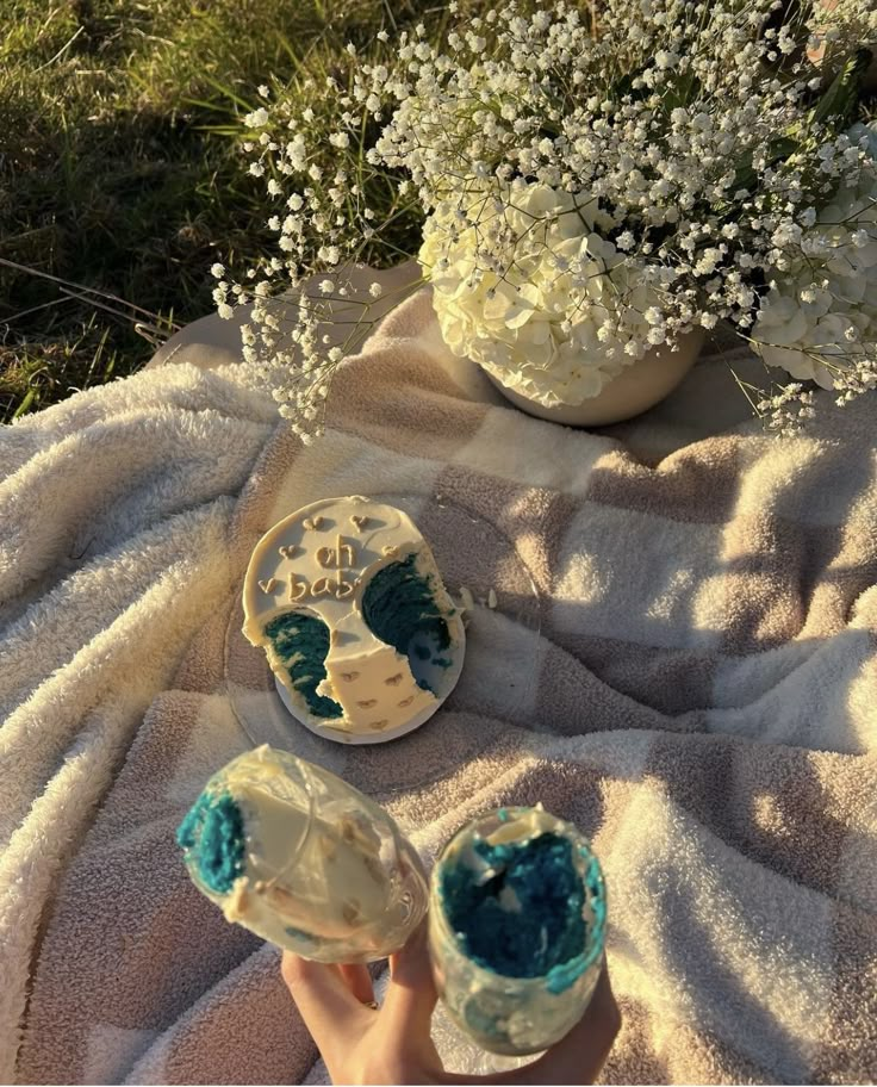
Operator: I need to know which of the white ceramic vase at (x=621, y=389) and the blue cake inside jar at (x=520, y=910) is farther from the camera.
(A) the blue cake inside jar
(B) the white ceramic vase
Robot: B
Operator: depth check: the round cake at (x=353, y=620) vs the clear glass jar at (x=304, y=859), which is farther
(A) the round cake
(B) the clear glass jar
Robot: A
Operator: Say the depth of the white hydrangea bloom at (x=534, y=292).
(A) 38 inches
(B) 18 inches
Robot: A
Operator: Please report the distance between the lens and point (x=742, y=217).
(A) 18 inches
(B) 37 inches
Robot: B
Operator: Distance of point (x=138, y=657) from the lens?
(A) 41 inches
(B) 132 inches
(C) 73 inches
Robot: A
